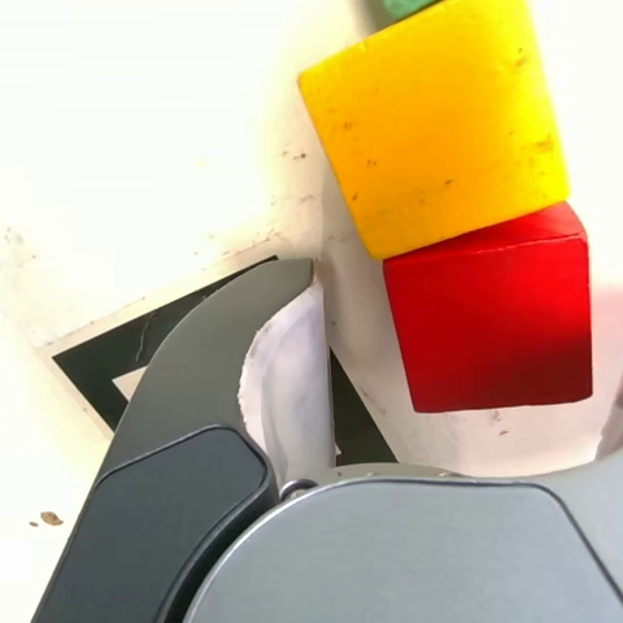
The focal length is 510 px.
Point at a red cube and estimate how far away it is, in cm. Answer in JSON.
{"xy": [492, 313], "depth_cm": 10.6}
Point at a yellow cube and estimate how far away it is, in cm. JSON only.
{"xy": [439, 117], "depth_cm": 9.0}
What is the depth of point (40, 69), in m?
0.141
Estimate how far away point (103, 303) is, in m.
0.178
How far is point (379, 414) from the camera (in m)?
0.176
